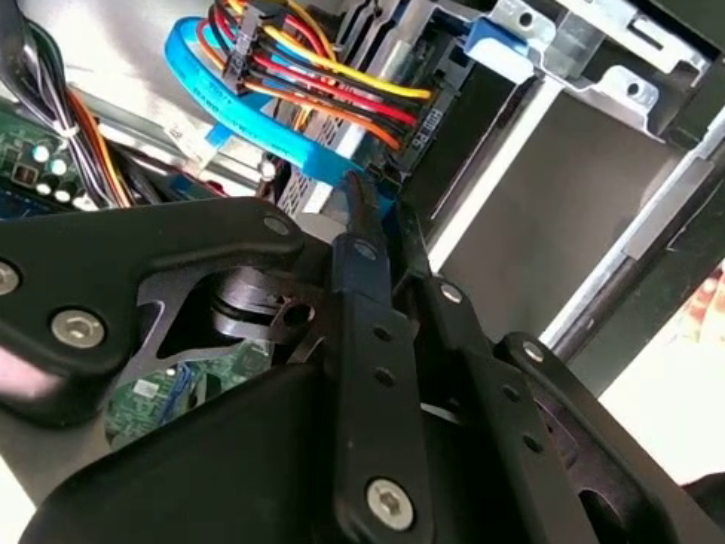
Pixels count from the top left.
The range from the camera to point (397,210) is 6.1 in.
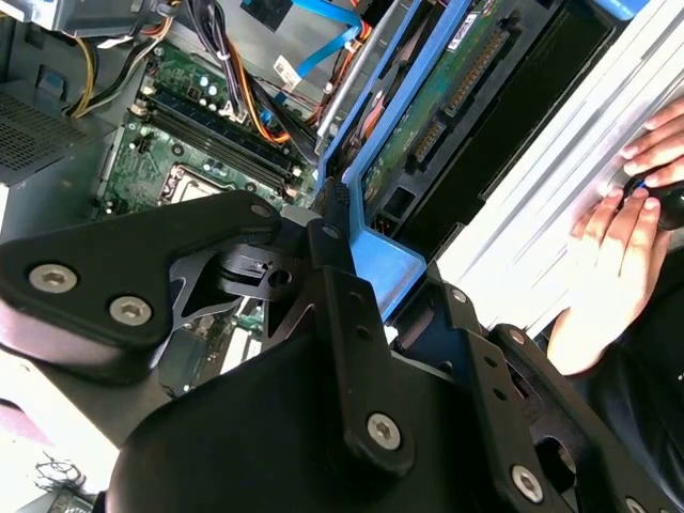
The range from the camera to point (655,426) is 21.0 in.
